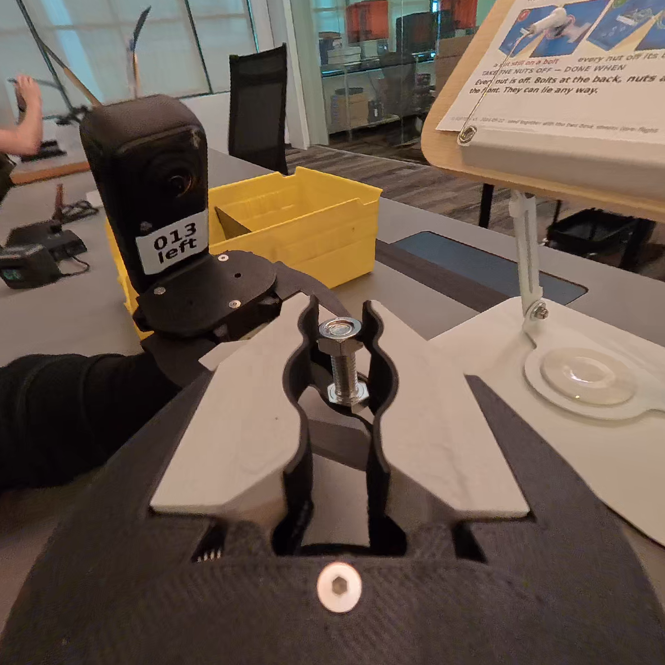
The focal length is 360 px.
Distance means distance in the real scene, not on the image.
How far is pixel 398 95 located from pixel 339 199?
5.105 m

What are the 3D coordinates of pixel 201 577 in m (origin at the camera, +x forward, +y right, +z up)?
(0.050, -0.018, -0.034)

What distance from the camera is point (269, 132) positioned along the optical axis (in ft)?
4.791

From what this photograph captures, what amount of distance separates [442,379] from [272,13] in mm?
5710

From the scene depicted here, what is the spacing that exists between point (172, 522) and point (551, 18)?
1.057 ft

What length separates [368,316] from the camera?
0.402 ft

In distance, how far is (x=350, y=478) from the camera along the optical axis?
244 mm

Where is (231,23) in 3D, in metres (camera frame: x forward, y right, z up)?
(4.312, -1.158, 3.582)

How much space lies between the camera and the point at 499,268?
17.62 inches

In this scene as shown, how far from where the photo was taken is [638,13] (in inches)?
7.72

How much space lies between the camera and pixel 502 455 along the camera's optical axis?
72mm

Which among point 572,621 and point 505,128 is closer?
point 572,621

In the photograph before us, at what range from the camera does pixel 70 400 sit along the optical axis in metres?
0.237

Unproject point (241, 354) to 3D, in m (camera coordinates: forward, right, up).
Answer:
(0.102, -0.025, -0.006)

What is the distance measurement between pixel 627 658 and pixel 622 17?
0.294 meters

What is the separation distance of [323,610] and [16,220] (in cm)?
131.1

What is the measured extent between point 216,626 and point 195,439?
0.121 feet

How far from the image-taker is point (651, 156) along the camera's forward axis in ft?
0.499

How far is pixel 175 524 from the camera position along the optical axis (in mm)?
61

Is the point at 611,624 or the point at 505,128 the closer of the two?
the point at 611,624
